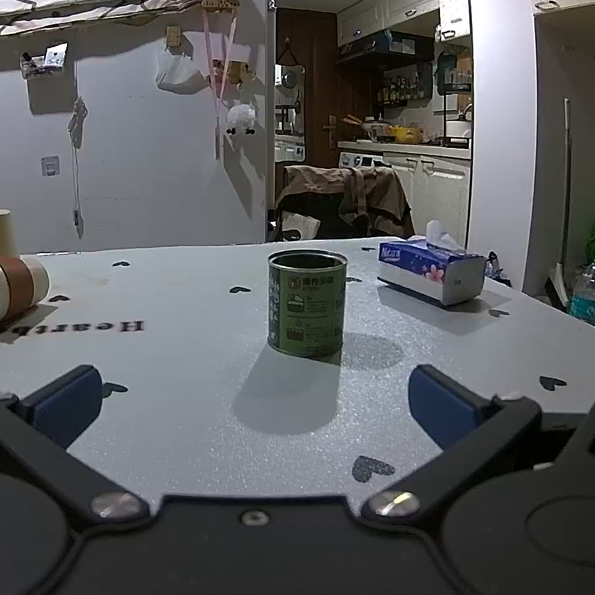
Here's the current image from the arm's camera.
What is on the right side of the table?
It is a blue and white pack of tissues.
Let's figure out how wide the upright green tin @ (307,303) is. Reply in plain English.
Maybe 3 inches.
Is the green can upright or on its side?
The green can is standing upright.
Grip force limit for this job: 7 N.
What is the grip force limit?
The grip force limit is 7 N.
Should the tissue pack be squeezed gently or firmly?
Gently
